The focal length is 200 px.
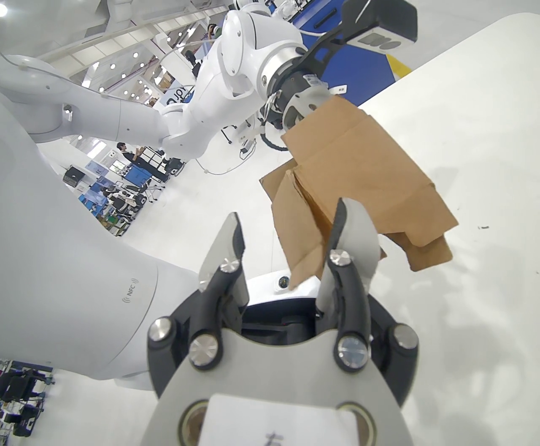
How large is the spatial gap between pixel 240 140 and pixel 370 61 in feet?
7.915

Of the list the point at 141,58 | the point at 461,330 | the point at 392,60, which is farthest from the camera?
the point at 141,58

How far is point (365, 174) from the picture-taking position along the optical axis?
16.9 cm

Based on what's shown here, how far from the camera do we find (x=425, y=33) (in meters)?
1.774

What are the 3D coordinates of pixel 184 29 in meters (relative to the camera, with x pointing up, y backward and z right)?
(4.977, -4.965, -2.513)

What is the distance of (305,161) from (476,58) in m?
0.574

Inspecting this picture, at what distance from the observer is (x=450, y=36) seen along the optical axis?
1542mm

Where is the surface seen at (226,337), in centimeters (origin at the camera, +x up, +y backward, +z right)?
(-3.8, -6.3, -1.6)

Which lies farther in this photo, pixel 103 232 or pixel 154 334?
pixel 103 232

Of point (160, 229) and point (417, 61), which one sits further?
point (160, 229)

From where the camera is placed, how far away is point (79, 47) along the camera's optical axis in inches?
141.16

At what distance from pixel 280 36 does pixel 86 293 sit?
1.397 ft

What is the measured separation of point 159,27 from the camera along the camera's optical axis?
4571 millimetres

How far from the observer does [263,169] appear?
7.446ft

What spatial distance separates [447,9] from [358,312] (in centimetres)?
312.8

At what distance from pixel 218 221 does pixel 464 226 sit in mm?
2205

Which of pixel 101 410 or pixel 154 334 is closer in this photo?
pixel 154 334

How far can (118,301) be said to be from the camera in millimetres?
285

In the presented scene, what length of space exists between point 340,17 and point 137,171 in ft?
15.009

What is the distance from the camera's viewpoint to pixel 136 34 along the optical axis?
4325mm

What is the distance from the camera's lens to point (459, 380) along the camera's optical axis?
21.0 centimetres

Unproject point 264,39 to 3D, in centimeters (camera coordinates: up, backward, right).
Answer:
(22.2, -24.1, -1.7)

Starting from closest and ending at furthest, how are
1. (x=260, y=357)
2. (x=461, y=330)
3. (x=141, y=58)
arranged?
(x=260, y=357) → (x=461, y=330) → (x=141, y=58)
